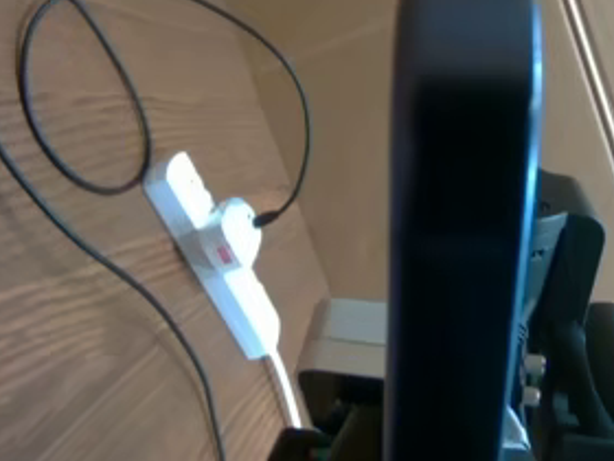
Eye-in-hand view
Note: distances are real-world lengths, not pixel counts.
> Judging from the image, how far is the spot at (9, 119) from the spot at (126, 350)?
About 6.8in
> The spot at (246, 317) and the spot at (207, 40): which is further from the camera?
The spot at (207, 40)
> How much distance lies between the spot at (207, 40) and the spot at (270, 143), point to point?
About 7.2in
